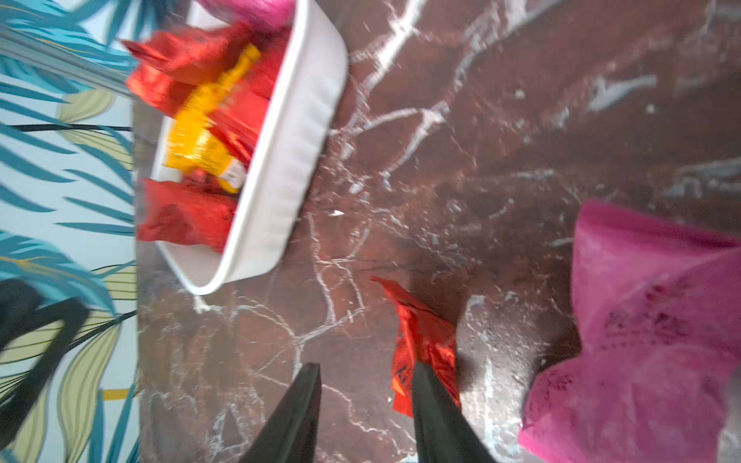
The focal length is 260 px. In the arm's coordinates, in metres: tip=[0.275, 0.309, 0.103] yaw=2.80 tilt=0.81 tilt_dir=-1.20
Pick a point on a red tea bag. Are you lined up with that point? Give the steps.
Red tea bag: pixel (425, 340)
Going straight down, the gripper lands at: (420, 341)
Offset right in the image ≈ 0.001 m
Offset up in the image ≈ 0.000 m
Image right, in the arm's axes = (cos(yaw), sin(yaw)) = (cos(2.80), sin(2.80)) = (-0.942, 0.335)
Image up, in the arm's axes = (-sin(yaw), cos(yaw)) = (-0.335, -0.942)
Move = offset right × image right + offset up × image up = 0.001 × (-0.942, 0.335) + 0.000 × (-0.335, -0.942) = (-0.001, 0.000) m
Target = tip + move = (0.275, 0.309) + (-0.001, 0.000) = (0.274, 0.309) m
Distance to move = √((-0.001)² + 0.000²) = 0.001 m
Lined up (within 0.02 m)? 0.001 < 0.02, so yes
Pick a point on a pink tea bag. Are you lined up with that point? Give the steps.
Pink tea bag: pixel (649, 340)
Going straight down, the gripper lands at: (420, 341)
Offset right in the image ≈ 0.085 m
Offset up in the image ≈ 0.015 m
Image right, in the arm's axes = (cos(yaw), sin(yaw)) = (cos(2.80), sin(2.80)) = (-0.942, 0.335)
Image up, in the arm's axes = (-sin(yaw), cos(yaw)) = (-0.335, -0.942)
Move = offset right × image right + offset up × image up = 0.085 × (-0.942, 0.335) + 0.015 × (-0.335, -0.942) = (-0.085, 0.014) m
Target = tip + move = (0.275, 0.309) + (-0.085, 0.014) = (0.190, 0.323) m
Distance to move = √((-0.085)² + 0.014²) = 0.086 m
Lined up (within 0.02 m)? 0.086 ≥ 0.02, so no
